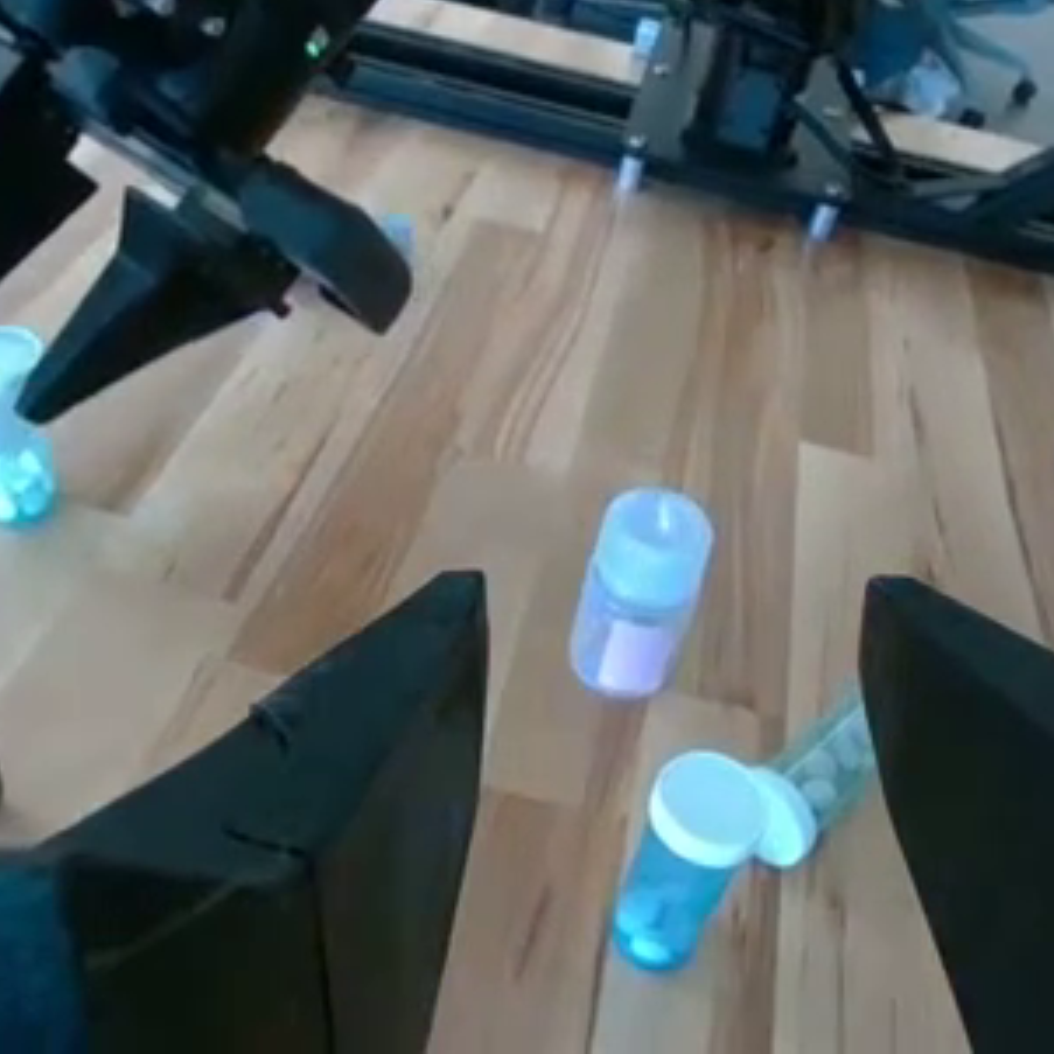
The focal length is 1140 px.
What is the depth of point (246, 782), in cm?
6.5
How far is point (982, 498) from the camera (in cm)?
46.1
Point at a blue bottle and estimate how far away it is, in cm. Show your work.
Pixel: (705, 803)
Opposite edges: (637, 846), (730, 877)
Span in the image = √((730 - 637)² + (877 - 846)²) = 98 px
Real span ≈ 2.3 cm
Distance from the camera = focal length × real span / span in the image = 1140 × 2.3 / 98 = 26.8 cm
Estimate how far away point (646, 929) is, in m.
0.28
